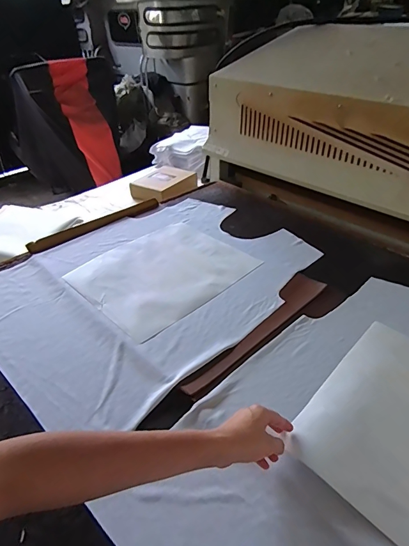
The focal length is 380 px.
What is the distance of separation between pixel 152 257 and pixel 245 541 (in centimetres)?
62.0

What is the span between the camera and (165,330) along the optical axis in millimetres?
724

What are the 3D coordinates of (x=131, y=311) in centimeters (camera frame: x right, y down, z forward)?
(-14.8, 7.9, 76.7)

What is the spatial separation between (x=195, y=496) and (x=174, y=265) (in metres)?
0.52

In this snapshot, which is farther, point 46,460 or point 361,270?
point 361,270

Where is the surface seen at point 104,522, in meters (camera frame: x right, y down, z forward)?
(-0.123, 0.307, 0.463)

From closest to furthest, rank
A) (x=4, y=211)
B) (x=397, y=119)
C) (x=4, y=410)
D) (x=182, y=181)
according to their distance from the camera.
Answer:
(x=4, y=410)
(x=397, y=119)
(x=4, y=211)
(x=182, y=181)

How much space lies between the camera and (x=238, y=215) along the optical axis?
112.7 centimetres

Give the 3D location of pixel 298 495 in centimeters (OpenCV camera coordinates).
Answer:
(12.0, 28.4, 47.9)

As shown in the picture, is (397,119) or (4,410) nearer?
(4,410)

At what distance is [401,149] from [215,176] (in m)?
0.65

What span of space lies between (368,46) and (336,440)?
101.0 cm

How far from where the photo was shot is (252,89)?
1155 mm

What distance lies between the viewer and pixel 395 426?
554mm

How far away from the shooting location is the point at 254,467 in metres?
0.52

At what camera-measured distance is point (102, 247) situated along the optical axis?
0.97m

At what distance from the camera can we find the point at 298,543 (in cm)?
44.0

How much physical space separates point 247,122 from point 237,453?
1.04 meters

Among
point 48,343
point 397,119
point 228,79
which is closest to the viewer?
point 48,343

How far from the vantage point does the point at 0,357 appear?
67.0 centimetres

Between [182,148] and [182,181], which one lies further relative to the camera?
[182,148]

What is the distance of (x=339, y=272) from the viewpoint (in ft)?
3.29

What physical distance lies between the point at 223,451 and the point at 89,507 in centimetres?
20.1
